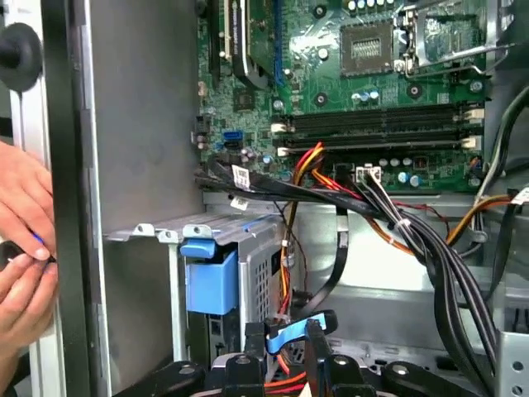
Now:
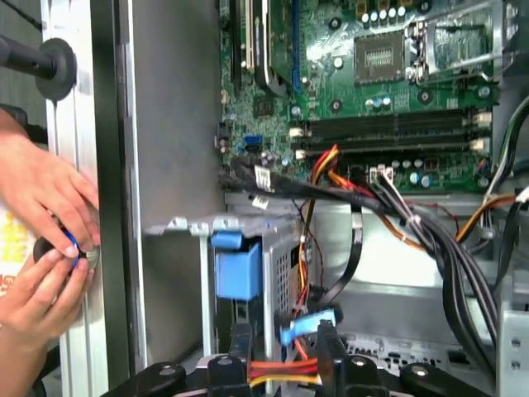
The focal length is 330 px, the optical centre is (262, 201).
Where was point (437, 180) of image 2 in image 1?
[427, 180]
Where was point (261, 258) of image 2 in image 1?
[237, 268]
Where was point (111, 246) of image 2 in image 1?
[68, 257]
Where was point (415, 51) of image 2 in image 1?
[404, 42]
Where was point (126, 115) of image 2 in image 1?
[83, 107]
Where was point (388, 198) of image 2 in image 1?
[376, 199]
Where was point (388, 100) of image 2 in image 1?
[376, 94]
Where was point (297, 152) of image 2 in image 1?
[280, 149]
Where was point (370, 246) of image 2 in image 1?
[356, 246]
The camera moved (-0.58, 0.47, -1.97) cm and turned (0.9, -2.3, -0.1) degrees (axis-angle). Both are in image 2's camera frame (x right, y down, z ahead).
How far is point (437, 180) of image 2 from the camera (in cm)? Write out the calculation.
Match in image 1: (427, 180)
Lens distortion: small
With the camera's turn undone = (427, 180) rotated by (-0.9, 2.3, 0.1) degrees = (444, 185)
Parallax in x = 444 - 437 = 7 px, too small to triangulate
Estimated depth ≈ 27.3 cm
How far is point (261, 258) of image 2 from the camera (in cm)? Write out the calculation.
Match in image 1: (237, 268)
Lens distortion: small
With the camera's turn undone = (237, 268) rotated by (-0.9, 2.3, 0.1) degrees = (250, 273)
Parallax in y = 273 - 258 = 15 px
Pixels from centre = 273 - 201 = 72 px
Depth = (focal length · move down - pixels from centre · move ahead) / parallax = (330 · 0.47 - 72 · (-1.97)) / 15 = (155.1 - (-141.84)) / 15 = 296.94 / 15 = 19.8 cm
